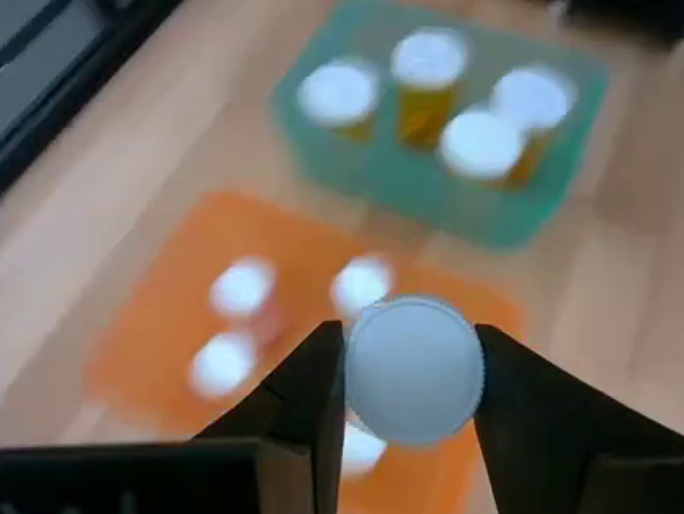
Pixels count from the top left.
<question>How far is the spot at <126, 414> from me, looking through this camera?</question>
<answer>About 11.9 inches</answer>
<question>Taking the spot at <555, 200> as the reference, how far behind it is the spot at <633, 18> in depth?</question>
<answer>About 4.5 inches</answer>
<question>Range to the spot at <3, 438>?</question>
<answer>About 11.8 inches</answer>
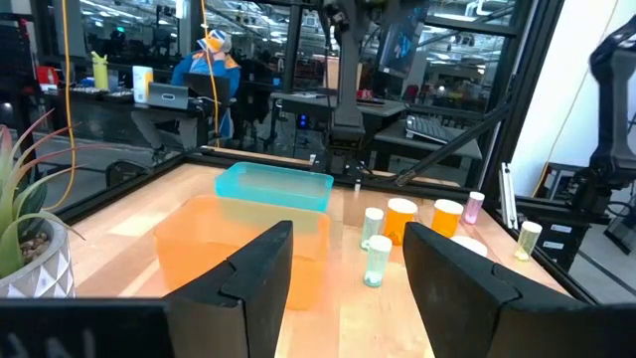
<question>How far is the spot at <477, 104> from me, looking through this camera?</question>
<answer>About 91.2 inches</answer>
<question>Taking the spot at <547, 18> as the reference, how far behind it is the spot at <586, 227> in depth?</question>
<answer>About 5.1 inches</answer>
<question>Range to the spot at <141, 20>?</question>
<answer>About 102.0 inches</answer>
